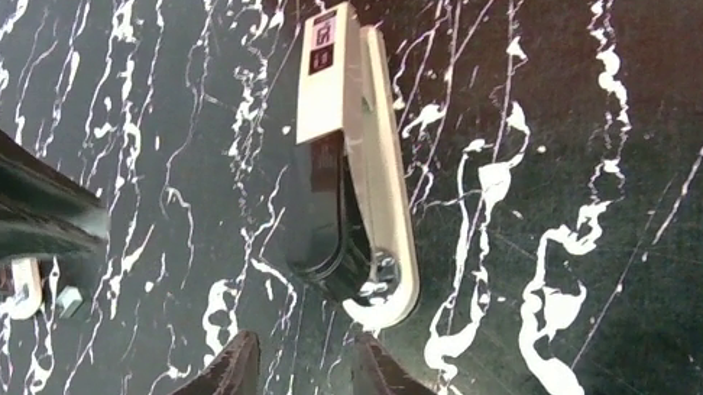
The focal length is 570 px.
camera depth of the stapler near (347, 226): 8.4 inches
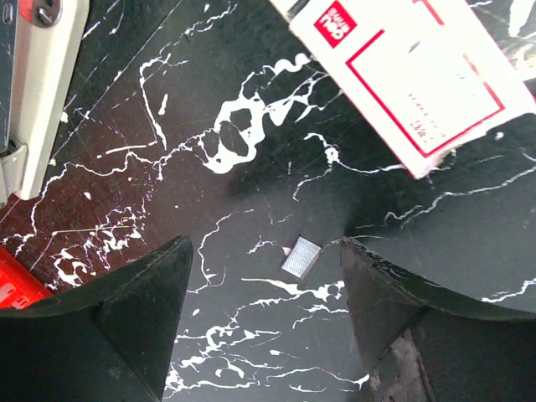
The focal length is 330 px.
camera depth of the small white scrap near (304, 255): 6.5 inches
